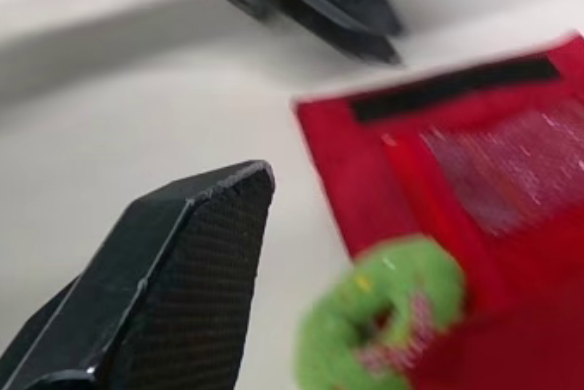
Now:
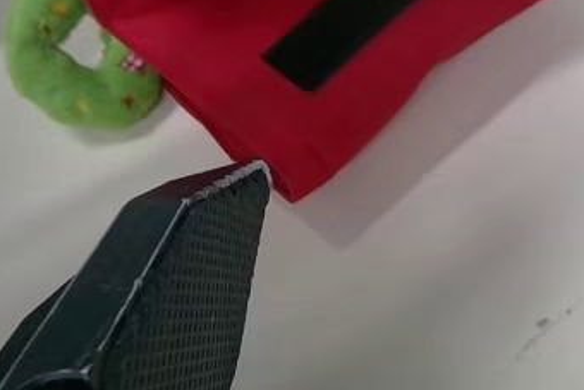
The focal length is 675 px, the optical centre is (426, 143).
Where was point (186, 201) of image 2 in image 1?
on the gripper
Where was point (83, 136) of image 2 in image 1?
out of view
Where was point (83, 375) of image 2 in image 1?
on the gripper
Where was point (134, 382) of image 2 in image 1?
on the gripper
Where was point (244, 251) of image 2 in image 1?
on the gripper
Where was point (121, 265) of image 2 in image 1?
on the gripper
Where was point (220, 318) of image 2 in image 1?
on the gripper
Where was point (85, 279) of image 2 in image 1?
on the gripper
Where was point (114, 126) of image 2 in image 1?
out of view
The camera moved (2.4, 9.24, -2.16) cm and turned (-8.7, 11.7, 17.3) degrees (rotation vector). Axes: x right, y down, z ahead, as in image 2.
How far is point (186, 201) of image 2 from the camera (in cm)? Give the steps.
Same point in image 1: it moves with the camera, so can't triangulate
Depth ≈ 7.6 cm
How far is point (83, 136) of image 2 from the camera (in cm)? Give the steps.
Same point in image 1: out of view, so can't triangulate
Depth ≈ 26.4 cm
